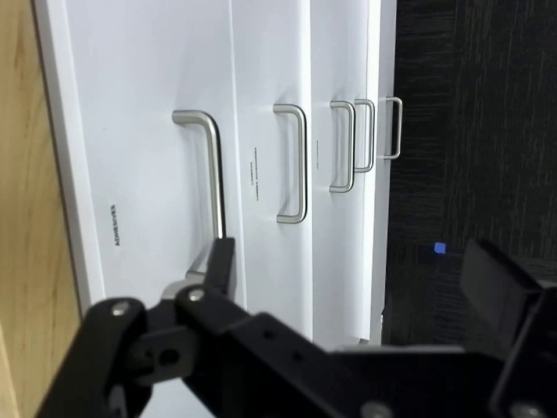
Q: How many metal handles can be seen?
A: Five
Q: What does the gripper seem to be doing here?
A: Reaching for a drawer handle
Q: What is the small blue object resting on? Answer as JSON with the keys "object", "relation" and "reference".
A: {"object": "small blue object", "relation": "on", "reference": "dark floor"}
Q: The spot at 281,64 vs the spot at 47,310: is the first one nearer the camera?
A: No.
Q: Please tell me the depth of the topmost drawer near 130,146 as seen from the camera. (in cm) Number only.
A: 22.0
